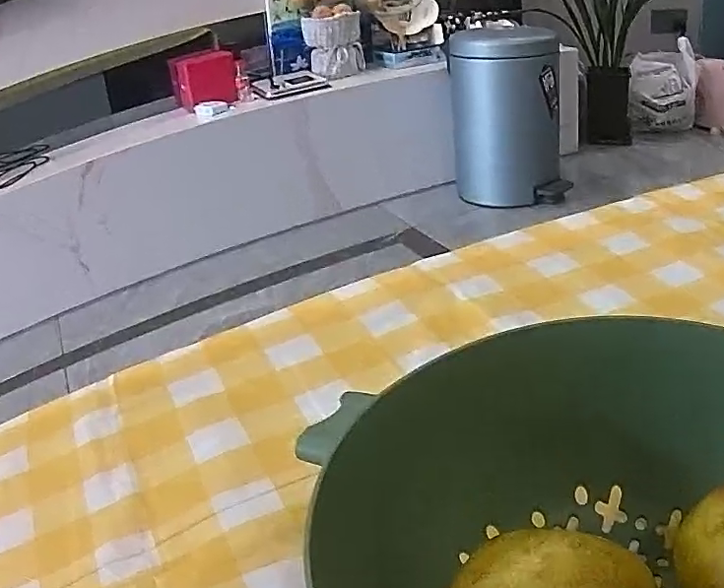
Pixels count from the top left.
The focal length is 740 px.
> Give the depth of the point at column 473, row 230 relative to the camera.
around 157 centimeters
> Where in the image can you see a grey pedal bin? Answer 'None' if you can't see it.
column 504, row 112
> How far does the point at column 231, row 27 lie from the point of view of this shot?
around 174 centimeters
